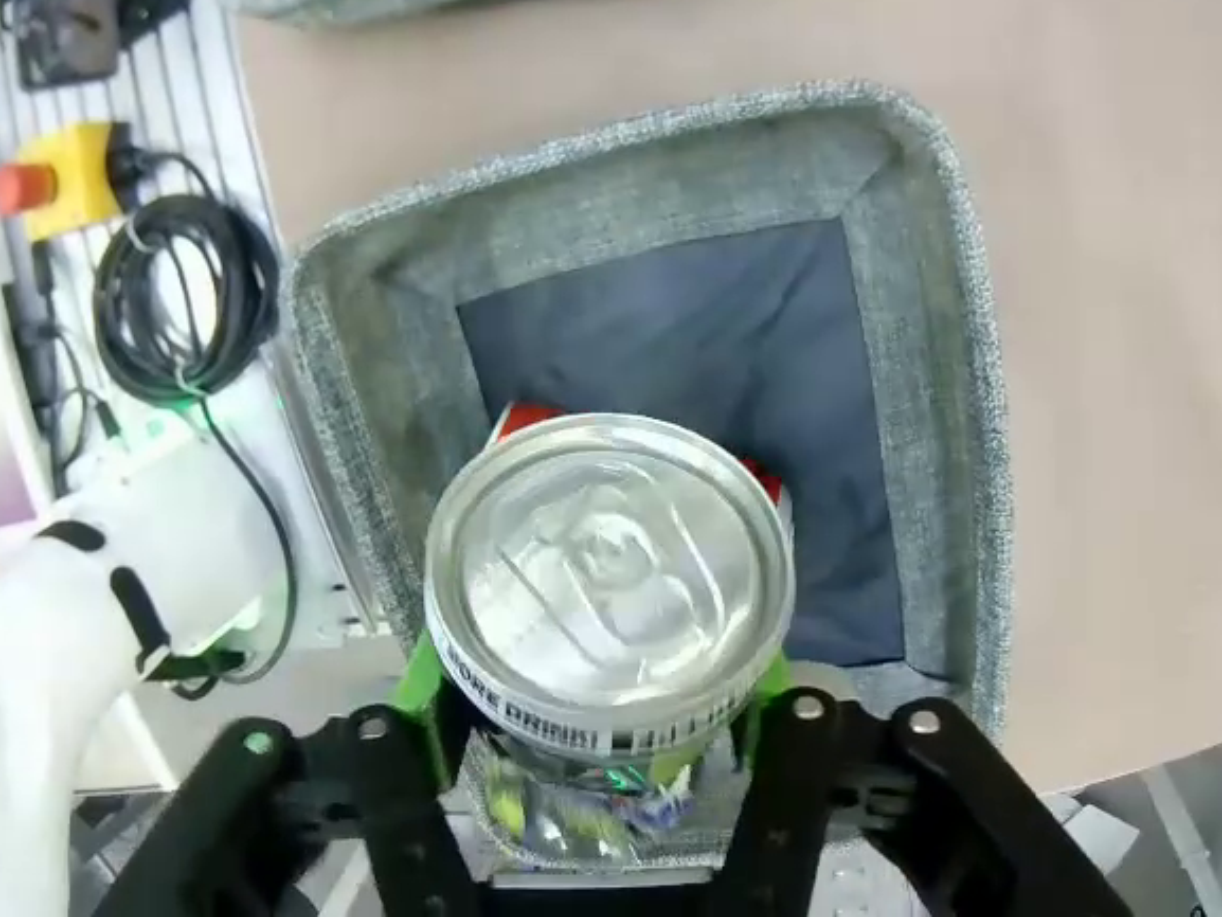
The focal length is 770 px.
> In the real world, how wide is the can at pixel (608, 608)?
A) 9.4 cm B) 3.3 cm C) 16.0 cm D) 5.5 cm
D)
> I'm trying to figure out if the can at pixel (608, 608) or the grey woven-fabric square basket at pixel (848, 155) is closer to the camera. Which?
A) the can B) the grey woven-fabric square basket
A)
